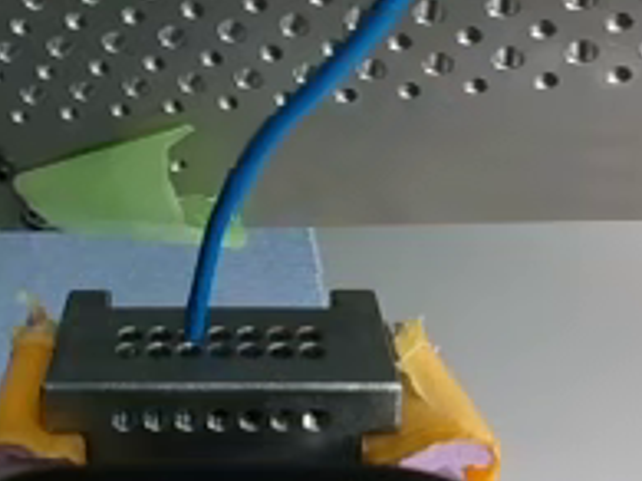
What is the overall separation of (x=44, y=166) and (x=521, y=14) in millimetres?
187

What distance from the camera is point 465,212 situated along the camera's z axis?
1.195ft

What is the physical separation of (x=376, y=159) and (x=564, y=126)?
0.203ft

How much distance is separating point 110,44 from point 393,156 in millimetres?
103

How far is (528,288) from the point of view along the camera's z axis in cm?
53.0

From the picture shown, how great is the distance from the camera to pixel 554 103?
12.43 inches

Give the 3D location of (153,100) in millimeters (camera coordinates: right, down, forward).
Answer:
(-58, -48, 337)

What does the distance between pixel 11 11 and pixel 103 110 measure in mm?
49

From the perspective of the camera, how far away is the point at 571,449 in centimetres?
61.8

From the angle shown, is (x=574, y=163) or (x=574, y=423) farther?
(x=574, y=423)

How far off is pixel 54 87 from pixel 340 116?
0.100 meters

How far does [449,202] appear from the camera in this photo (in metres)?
0.361

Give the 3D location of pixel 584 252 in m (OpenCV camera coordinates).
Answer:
(0.127, 0.005, 0.504)

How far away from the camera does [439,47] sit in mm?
303

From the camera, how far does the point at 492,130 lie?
0.329 meters

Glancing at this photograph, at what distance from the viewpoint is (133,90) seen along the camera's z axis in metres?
0.336

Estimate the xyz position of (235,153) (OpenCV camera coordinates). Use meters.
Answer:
(-0.031, -0.031, 0.354)

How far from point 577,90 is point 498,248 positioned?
0.670 ft

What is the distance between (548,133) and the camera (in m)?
0.327

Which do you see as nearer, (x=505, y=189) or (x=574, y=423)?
(x=505, y=189)
